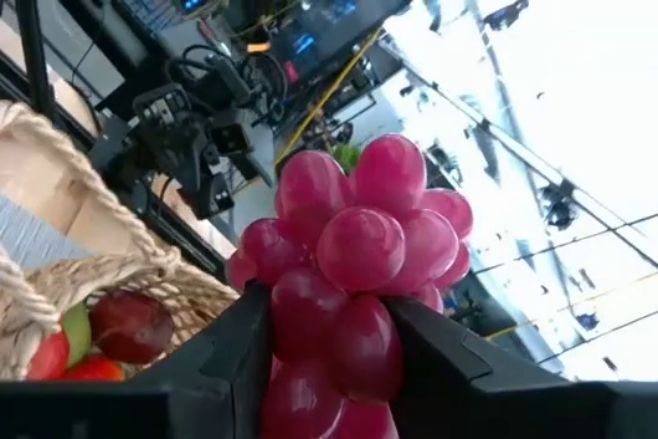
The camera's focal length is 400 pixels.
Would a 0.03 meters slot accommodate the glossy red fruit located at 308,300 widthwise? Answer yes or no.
yes

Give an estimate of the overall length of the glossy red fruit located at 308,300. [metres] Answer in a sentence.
It measures roughly 0.022 meters.

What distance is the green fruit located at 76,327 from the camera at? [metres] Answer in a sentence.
I'd estimate 0.374 meters.

